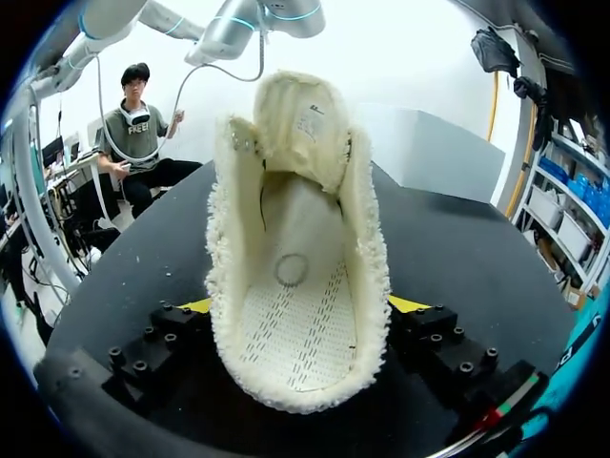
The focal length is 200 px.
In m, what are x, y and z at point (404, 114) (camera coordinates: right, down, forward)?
(0.175, -0.200, 0.285)

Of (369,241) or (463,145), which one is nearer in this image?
(369,241)

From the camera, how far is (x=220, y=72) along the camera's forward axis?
1.106m

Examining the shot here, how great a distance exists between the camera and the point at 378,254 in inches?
3.10

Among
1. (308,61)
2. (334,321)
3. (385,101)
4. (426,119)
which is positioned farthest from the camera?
(385,101)

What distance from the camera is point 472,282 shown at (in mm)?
139

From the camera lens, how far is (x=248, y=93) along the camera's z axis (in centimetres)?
123.7

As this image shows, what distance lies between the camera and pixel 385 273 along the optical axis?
7.5 cm

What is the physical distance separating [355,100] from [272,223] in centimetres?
148.1

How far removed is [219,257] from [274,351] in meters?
0.052

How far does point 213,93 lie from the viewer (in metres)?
1.206

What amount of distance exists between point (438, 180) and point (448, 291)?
26.3cm

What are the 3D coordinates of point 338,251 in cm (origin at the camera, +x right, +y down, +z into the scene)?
(2.5, 1.8, 15.0)

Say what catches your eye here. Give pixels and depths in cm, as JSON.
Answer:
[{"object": "cream-and-black canvas shoe", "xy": [296, 277], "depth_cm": 12.6}]

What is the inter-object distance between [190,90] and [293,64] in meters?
0.863

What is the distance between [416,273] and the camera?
0.493ft

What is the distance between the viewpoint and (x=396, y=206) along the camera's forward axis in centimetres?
25.4

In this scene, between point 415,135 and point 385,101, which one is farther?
point 385,101
